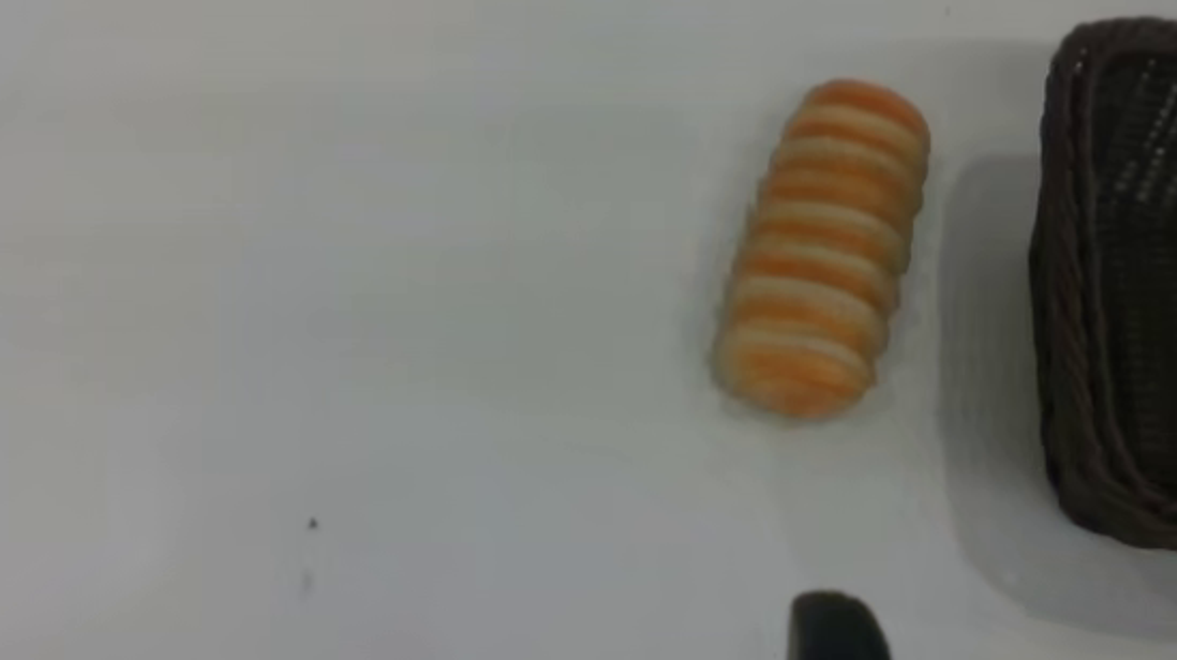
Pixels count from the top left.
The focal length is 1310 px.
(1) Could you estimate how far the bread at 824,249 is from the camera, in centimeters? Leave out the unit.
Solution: 49.8
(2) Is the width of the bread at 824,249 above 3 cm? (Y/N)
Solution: Y.
